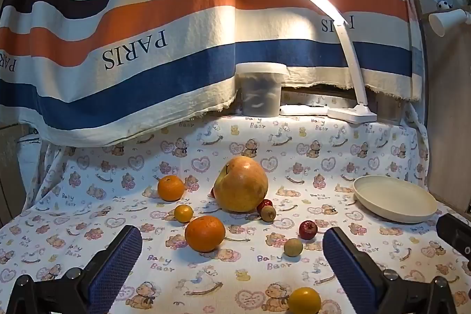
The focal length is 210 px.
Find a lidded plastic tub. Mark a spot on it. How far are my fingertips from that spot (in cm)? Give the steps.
Where the fingertips would meet: at (230, 221), depth ~ 13.1 cm
Lidded plastic tub: at (260, 89), depth ~ 39.3 cm
Ahead = object depth - fingertip depth = 39.3 - 13.1 = 26.2 cm
Right of the fingertips ~ 5.7 cm
Down from the fingertips ~ -18.1 cm
Total distance = sqrt(ahead**2 + right**2 + down**2) = sqrt(26.2**2 + 5.7**2 + (-18.1)**2) = 32.4 cm
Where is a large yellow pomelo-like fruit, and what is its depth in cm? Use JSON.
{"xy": [241, 184], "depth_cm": 30.3}
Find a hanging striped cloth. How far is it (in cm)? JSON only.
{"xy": [162, 37], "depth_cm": 31.6}
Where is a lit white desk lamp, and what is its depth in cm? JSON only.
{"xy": [353, 115], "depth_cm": 38.6}
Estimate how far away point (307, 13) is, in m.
0.367
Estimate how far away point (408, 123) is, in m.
0.445
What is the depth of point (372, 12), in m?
0.304
